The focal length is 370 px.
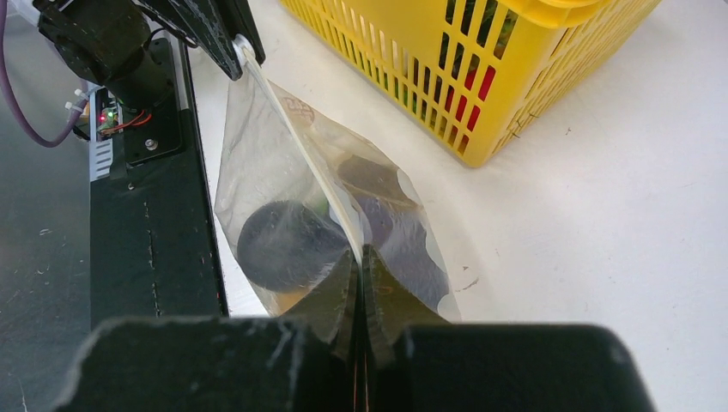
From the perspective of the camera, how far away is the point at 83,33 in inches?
14.03

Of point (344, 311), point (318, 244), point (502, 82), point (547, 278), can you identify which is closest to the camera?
point (344, 311)

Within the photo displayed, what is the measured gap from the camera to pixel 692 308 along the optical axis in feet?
1.094

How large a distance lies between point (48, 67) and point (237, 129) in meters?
0.509

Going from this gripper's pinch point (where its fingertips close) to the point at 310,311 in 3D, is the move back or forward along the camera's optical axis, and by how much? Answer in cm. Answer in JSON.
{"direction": "back", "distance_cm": 6.6}

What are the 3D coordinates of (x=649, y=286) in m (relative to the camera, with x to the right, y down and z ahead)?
(0.267, 0.072, 0.343)

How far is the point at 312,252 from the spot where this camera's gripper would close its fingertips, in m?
0.049

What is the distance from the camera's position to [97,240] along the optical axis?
40.1 cm

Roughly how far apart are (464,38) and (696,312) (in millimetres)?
322

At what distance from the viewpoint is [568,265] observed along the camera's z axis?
356 millimetres

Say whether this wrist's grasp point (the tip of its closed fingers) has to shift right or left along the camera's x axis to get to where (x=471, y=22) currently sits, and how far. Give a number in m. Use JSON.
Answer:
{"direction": "right", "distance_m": 0.072}

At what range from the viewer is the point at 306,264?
0.640 ft

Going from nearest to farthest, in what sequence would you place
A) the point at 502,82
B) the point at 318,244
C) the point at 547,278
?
the point at 318,244 < the point at 502,82 < the point at 547,278

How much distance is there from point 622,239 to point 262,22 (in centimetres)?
52.5

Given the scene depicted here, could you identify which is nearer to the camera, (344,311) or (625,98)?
(344,311)

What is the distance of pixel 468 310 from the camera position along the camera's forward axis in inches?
13.66

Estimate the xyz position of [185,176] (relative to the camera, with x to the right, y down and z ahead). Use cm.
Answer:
(-20.8, -3.8, 42.8)

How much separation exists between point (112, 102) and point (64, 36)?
0.397 feet

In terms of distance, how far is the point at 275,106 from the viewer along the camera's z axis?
0.189m

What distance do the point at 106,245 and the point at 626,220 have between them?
21.48 inches

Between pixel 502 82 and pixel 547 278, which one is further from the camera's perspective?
pixel 547 278

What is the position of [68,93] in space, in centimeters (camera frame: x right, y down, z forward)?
(-40.6, -15.9, 50.3)

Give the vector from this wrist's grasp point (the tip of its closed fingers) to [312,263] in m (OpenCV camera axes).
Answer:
(-0.025, 0.011, 0.043)

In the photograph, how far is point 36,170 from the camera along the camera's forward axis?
17.87 inches

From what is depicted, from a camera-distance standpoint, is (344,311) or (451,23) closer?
(344,311)

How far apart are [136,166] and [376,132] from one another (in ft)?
0.946

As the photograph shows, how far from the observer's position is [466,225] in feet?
1.246
